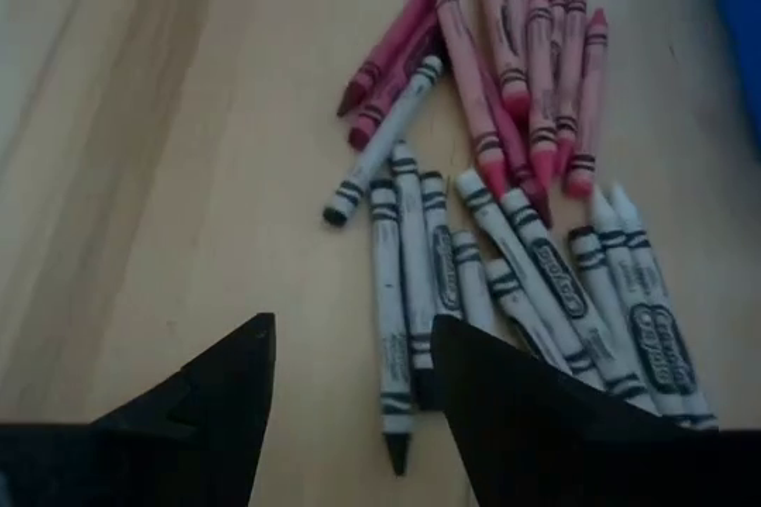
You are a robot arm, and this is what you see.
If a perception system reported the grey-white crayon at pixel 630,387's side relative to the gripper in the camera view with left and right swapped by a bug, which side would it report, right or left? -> Left
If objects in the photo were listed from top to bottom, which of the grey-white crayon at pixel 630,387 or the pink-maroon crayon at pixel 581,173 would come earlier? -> The pink-maroon crayon
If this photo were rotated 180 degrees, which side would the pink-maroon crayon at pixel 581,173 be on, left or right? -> Left
